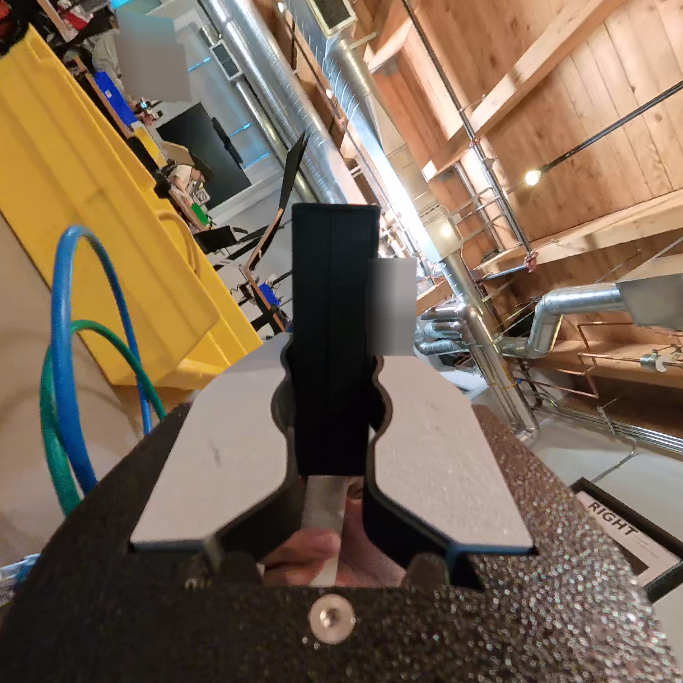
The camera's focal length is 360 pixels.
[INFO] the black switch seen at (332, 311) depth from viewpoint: 0.11 m.
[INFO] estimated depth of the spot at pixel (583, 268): 3.45 m.
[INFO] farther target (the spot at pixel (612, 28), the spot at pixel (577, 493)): The spot at pixel (612, 28).
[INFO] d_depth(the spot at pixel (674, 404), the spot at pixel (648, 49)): 1.04 m.
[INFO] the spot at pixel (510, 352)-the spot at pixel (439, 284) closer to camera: The spot at pixel (510, 352).
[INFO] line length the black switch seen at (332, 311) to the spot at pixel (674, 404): 4.38 m.
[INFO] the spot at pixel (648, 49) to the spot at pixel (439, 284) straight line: 2.43 m.
